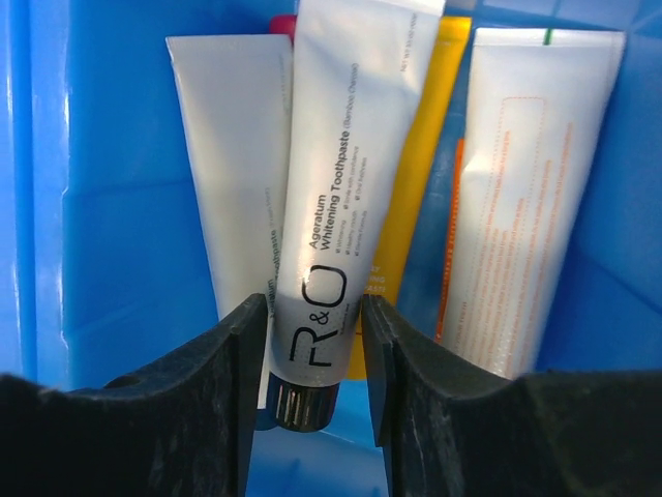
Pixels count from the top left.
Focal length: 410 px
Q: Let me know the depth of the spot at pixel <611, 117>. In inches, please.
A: Around 5.3 inches.
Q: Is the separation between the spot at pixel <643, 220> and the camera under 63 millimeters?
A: No.
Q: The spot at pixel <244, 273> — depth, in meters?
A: Its depth is about 0.152 meters.
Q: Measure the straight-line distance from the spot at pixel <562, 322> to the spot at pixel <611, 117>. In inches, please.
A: About 2.8 inches, straight-line.
